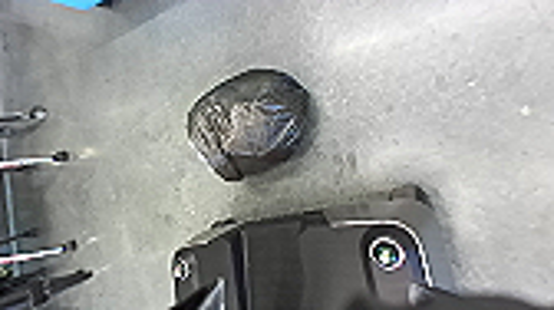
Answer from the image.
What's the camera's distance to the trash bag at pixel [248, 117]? Looks like 29.6 in.
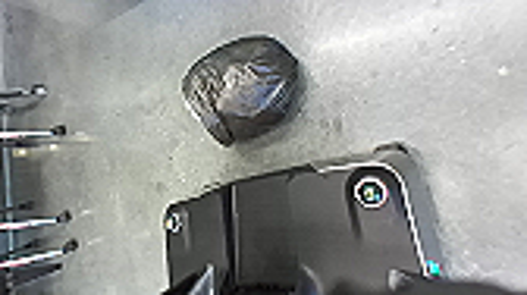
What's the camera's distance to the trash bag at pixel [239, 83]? Looks like 30.0 in.
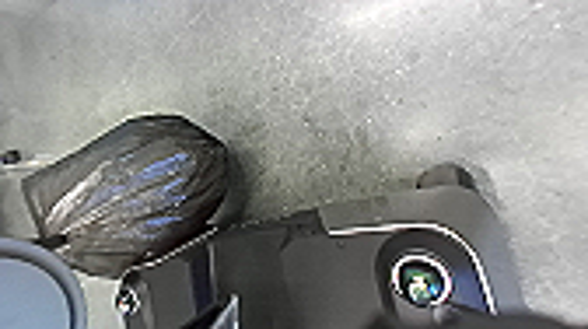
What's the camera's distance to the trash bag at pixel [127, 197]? Looks like 21.2 in.
